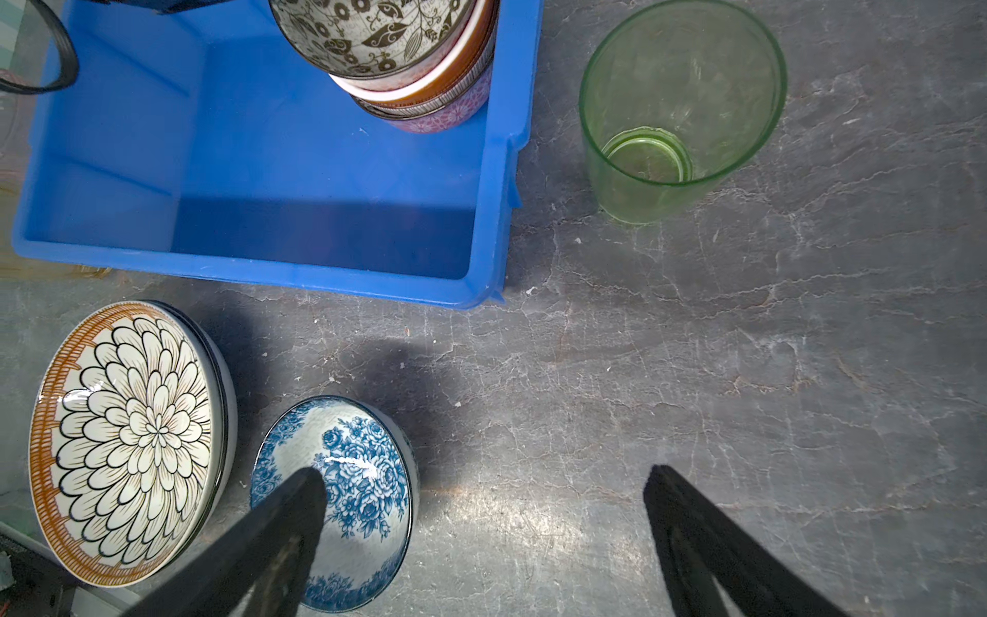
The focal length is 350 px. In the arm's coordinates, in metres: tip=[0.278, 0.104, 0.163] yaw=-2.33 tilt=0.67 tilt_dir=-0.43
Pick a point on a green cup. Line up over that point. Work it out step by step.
Green cup: at (663, 150)
Spot straight below the gripper: (536, 407)
Offset right in the image ~ 0.091 m
Offset up in the image ~ 0.162 m
Image right, in the arm's axes = (cos(yaw), sin(yaw)) = (cos(-2.33), sin(-2.33)) = (-0.688, -0.725)
Image up, in the arm's axes = (-sin(yaw), cos(yaw)) = (0.725, -0.688)
Move = offset right * image right + offset up * image up = 0.091 * (-0.688, -0.725) + 0.162 * (0.725, -0.688) = (0.055, -0.177) m
New position = tip + move = (0.278, 0.104) + (0.055, -0.177) = (0.333, -0.073) m
Distance to move = sqrt(0.055**2 + (-0.177)**2) = 0.185 m
Lined up to begin with (within 0.02 m)? 0.185 >= 0.02, so no
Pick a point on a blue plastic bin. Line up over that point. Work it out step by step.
Blue plastic bin: at (211, 163)
Spot straight below the gripper: (536, 407)
Offset right in the image ~ -0.307 m
Offset up in the image ~ 0.208 m
Image right, in the arm's axes = (cos(yaw), sin(yaw)) = (cos(-2.33), sin(-2.33)) = (-0.688, -0.725)
Image up, in the arm's axes = (-sin(yaw), cos(yaw)) = (0.725, -0.688)
Move = offset right * image right + offset up * image up = -0.307 * (-0.688, -0.725) + 0.208 * (0.725, -0.688) = (0.362, 0.079) m
New position = tip + move = (0.278, 0.104) + (0.362, 0.079) = (0.640, 0.183) m
Distance to move = sqrt(0.362**2 + 0.079**2) = 0.371 m
Lined up to begin with (within 0.02 m)? 0.371 >= 0.02, so no
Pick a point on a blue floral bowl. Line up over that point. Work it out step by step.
Blue floral bowl: at (334, 435)
Spot straight below the gripper: (536, 407)
Offset right in the image ~ -0.149 m
Offset up in the image ~ -0.020 m
Image right, in the arm's axes = (cos(yaw), sin(yaw)) = (cos(-2.33), sin(-2.33)) = (-0.688, -0.725)
Image up, in the arm's axes = (-sin(yaw), cos(yaw)) = (0.725, -0.688)
Move = offset right * image right + offset up * image up = -0.149 * (-0.688, -0.725) + (-0.020) * (0.725, -0.688) = (0.088, 0.122) m
New position = tip + move = (0.278, 0.104) + (0.088, 0.122) = (0.366, 0.226) m
Distance to move = sqrt(0.088**2 + 0.122**2) = 0.150 m
Lined up to begin with (within 0.02 m)? 0.150 >= 0.02, so no
